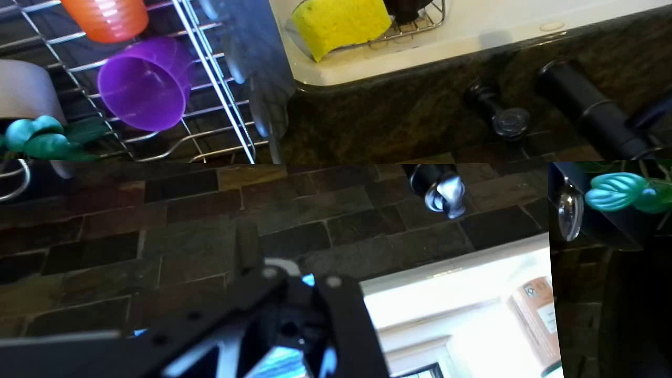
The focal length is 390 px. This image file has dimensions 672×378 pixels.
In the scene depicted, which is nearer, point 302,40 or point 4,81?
point 4,81

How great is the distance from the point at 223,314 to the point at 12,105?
0.431 m

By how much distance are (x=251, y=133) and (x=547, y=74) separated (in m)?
0.404

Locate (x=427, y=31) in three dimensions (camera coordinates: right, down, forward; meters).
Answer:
(0.127, -0.228, 0.553)

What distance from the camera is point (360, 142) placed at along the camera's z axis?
0.584m

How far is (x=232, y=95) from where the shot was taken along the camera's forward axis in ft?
1.613

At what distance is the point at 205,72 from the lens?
464 millimetres

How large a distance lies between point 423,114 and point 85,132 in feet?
1.457

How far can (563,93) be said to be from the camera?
0.479 meters

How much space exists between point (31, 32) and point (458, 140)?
1.798 feet

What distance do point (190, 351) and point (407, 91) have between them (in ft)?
1.616

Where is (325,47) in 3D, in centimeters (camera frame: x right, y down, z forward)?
(-1.8, -19.7, 52.9)

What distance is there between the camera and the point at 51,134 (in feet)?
1.323

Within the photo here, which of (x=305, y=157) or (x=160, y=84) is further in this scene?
(x=305, y=157)

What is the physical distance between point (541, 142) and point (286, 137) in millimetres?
393

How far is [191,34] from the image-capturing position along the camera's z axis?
16.88 inches

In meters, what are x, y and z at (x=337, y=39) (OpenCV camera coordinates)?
(-0.002, -0.206, 0.525)

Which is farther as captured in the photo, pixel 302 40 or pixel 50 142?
pixel 302 40

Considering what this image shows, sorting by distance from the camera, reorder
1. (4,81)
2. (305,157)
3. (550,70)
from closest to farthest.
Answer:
(4,81) < (550,70) < (305,157)

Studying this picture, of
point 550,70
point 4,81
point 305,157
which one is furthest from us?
point 305,157

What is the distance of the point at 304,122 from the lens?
55.3cm

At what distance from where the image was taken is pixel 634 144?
0.379 metres

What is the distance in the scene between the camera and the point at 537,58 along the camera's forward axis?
50.2 cm
